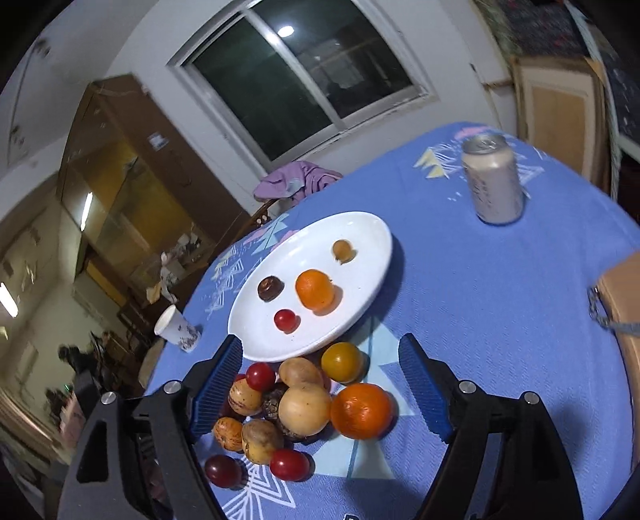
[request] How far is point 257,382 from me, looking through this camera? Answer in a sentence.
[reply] From the lens, point 257,382 is about 21.7 cm away.
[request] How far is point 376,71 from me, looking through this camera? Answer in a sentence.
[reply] From the lens, point 376,71 is about 100.9 cm away.
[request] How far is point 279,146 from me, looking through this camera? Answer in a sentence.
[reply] From the lens, point 279,146 is about 141.6 cm away.
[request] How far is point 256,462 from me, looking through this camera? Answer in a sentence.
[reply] From the lens, point 256,462 is about 16.6 cm away.
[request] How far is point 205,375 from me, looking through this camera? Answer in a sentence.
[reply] From the lens, point 205,375 is about 7.9 cm away.
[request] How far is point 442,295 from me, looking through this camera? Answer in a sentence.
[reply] From the lens, point 442,295 is about 21.7 cm away.
